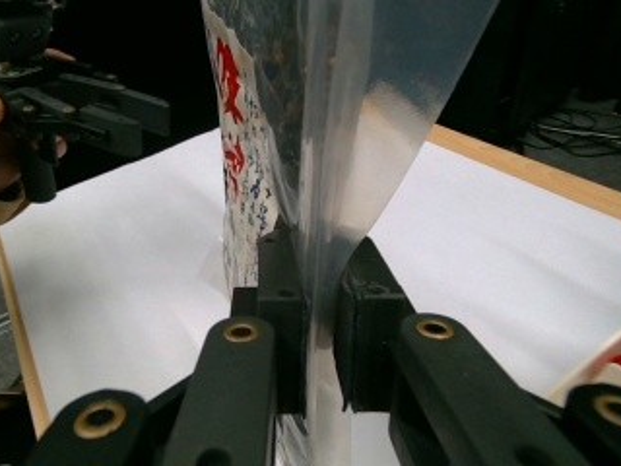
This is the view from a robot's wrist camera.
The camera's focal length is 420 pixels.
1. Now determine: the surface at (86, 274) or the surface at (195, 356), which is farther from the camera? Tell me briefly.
That would be the surface at (86, 274).
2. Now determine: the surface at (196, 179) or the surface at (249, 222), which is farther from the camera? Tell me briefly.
That would be the surface at (196, 179).
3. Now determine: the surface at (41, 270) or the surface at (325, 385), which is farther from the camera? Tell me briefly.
That would be the surface at (41, 270).
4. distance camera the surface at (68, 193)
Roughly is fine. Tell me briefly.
Looks like 0.54 meters.
